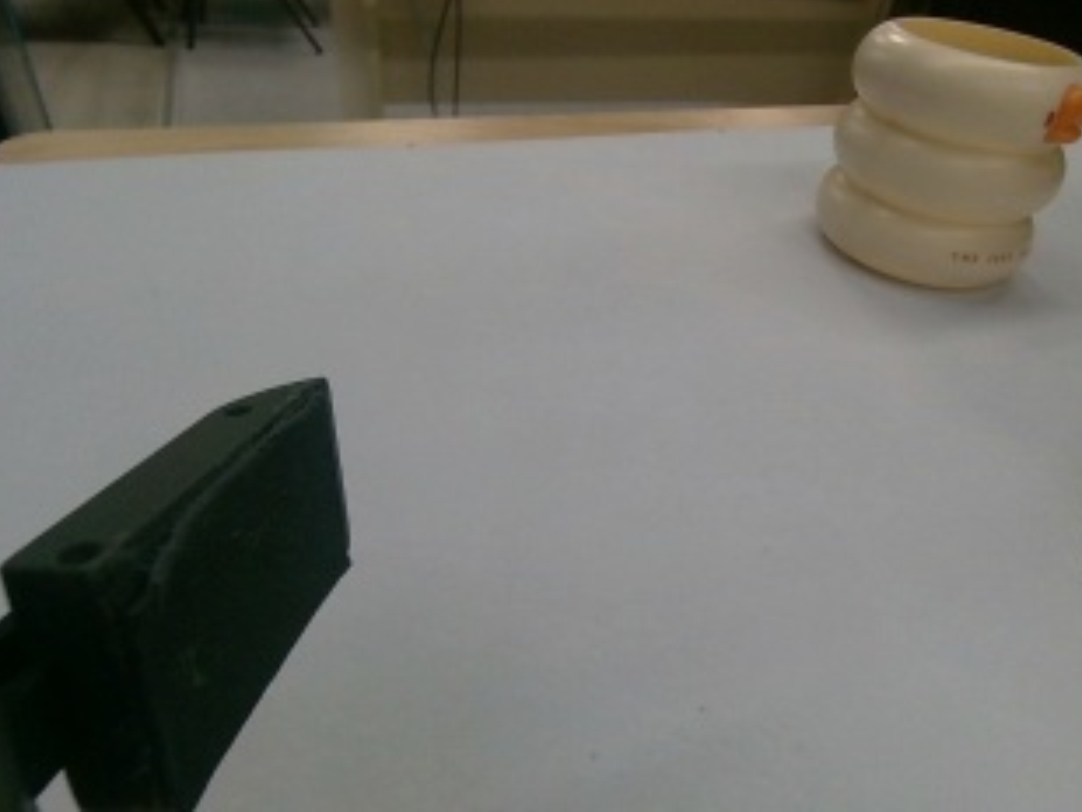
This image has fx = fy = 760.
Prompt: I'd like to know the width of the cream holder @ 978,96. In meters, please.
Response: about 0.098 m

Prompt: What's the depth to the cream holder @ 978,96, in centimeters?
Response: about 29.6 cm

